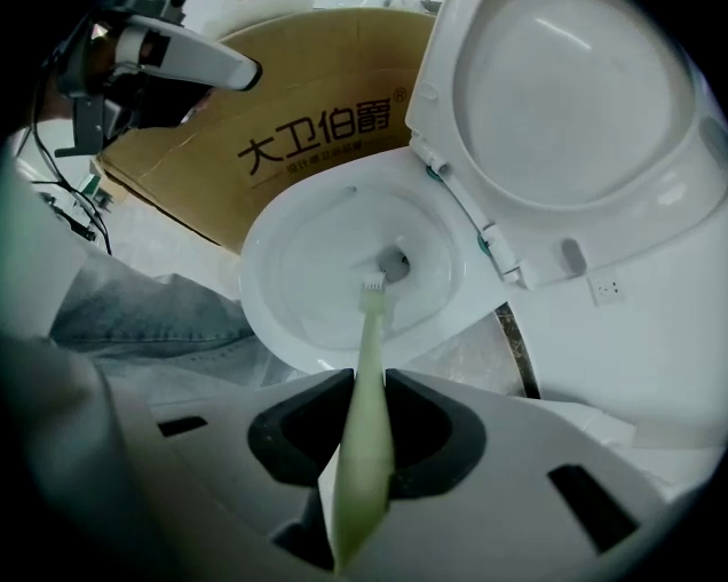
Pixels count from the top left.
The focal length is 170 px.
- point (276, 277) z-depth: 0.30 meters
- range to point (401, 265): 0.52 meters
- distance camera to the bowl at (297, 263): 0.36 meters
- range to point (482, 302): 0.24 meters
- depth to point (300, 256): 0.36 meters
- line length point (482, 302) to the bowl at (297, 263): 0.36 meters
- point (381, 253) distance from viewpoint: 0.47 meters
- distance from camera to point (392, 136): 0.35 meters
